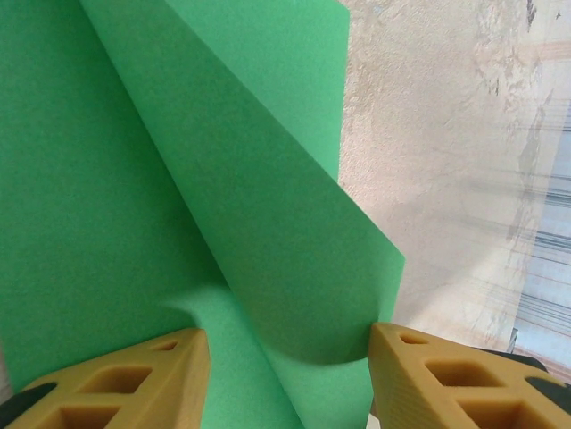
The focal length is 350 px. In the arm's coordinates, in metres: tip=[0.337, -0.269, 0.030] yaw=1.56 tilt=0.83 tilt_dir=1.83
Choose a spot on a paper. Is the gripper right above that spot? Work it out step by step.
Paper: pixel (105, 252)
Spot straight below the gripper: (284, 339)
Error right in the picture ≈ -0.036 m
Error up in the picture ≈ 0.031 m
Picture right, in the arm's axes = (cos(yaw), sin(yaw)) = (cos(1.56), sin(1.56)) = (0.011, 1.000)
Picture up, in the arm's axes = (-sin(yaw), cos(yaw)) = (-1.000, 0.011)
Move = error right × picture right + error up × picture up = -0.036 × (0.011, 1.000) + 0.031 × (-1.000, 0.011) = (-0.031, -0.036) m
Goal = tip + move = (0.337, -0.269) + (-0.031, -0.036) = (0.306, -0.305) m
Length of the move = √((-0.031)² + (-0.036)²) = 0.048 m
Lined up (within 0.02 m)? 0.048 ≥ 0.02, so no
